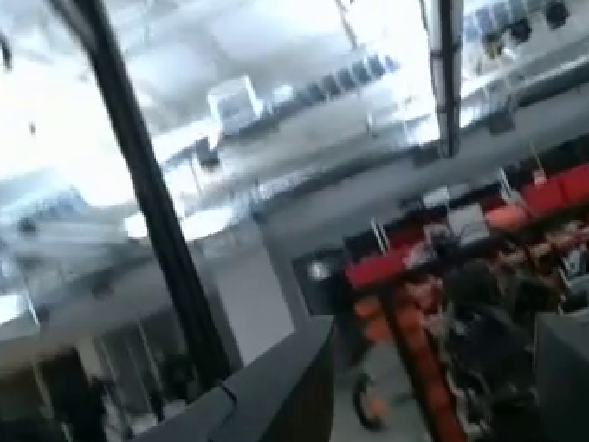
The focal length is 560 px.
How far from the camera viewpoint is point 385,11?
3.753m

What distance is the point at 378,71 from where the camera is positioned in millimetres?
4043

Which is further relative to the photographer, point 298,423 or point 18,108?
point 18,108

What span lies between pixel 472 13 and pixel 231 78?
1.737m

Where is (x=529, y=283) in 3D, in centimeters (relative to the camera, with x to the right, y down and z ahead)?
(26.3, 7.0, 59.6)

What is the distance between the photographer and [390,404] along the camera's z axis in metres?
2.780

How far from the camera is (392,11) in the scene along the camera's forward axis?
377.0 cm

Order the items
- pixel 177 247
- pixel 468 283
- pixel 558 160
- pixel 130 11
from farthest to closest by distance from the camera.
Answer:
pixel 558 160 → pixel 130 11 → pixel 177 247 → pixel 468 283

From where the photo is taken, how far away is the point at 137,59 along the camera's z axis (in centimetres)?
355.1

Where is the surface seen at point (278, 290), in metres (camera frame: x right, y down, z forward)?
(-0.137, 0.658, 5.356)

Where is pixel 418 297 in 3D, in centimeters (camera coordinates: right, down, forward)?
(53.8, 33.0, 236.6)

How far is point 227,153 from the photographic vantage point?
4.686m

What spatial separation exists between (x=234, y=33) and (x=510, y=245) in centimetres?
224.5

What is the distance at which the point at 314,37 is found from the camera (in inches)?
150.62

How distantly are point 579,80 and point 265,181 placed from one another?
291.0 centimetres

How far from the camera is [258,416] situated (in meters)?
0.067

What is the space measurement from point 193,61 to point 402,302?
2.119 meters

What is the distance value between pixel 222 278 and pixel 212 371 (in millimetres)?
4826

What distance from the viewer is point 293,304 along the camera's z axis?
5.301 m

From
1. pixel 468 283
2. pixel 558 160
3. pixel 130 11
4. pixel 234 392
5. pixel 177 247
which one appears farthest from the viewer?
pixel 558 160

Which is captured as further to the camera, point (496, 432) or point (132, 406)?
point (132, 406)

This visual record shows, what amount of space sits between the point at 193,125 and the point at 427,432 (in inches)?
111.42

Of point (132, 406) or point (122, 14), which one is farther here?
point (132, 406)
